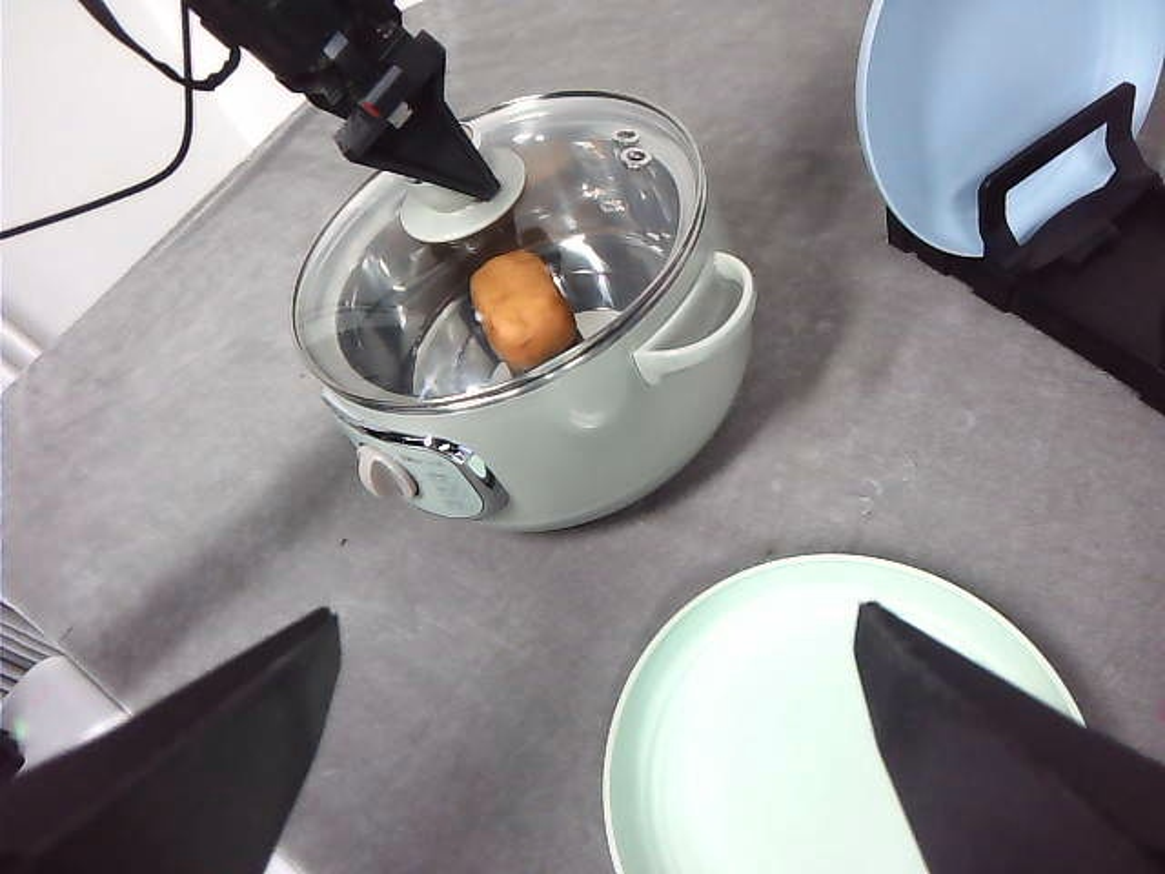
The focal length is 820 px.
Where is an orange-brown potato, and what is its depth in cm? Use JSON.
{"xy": [528, 319], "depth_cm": 46.7}
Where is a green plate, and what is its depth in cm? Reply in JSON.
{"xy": [741, 769], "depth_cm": 37.3}
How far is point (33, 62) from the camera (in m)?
1.234
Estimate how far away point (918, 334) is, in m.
0.490
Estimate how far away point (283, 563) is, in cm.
54.5
